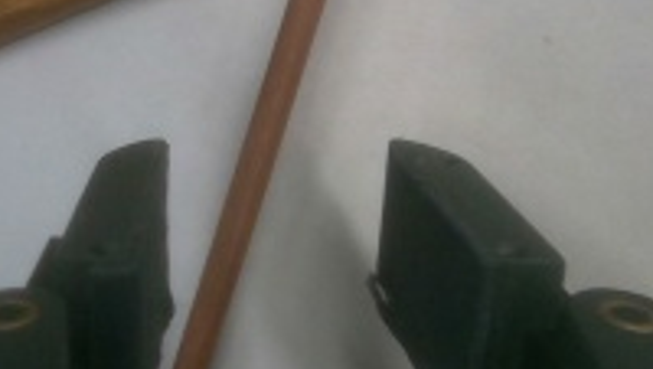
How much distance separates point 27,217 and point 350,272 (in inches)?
2.48

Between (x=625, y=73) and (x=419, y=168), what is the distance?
0.219 ft

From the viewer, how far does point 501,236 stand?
78 millimetres

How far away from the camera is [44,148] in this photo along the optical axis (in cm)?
13.6

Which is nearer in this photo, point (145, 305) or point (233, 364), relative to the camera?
point (145, 305)

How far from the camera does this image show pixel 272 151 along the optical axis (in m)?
0.131

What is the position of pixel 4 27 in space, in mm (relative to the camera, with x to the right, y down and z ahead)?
(-66, -32, 135)

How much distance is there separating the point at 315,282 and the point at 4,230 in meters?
0.061

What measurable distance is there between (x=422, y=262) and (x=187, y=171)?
0.061 meters

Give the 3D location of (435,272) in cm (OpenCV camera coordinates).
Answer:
(1.2, 1.0, 8.5)

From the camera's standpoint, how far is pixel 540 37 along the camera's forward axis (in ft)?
0.467

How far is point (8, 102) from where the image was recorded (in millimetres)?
139

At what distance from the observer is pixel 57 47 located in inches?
5.60

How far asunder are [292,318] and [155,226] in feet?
0.173

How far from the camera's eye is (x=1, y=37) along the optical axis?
0.450ft

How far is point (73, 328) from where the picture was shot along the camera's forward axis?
69 mm

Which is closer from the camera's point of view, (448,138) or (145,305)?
(145,305)

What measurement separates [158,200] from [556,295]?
0.147 feet

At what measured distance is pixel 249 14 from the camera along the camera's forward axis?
0.144 metres

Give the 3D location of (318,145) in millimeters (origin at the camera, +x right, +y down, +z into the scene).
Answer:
(-2, -8, 136)

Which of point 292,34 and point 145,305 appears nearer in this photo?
point 145,305
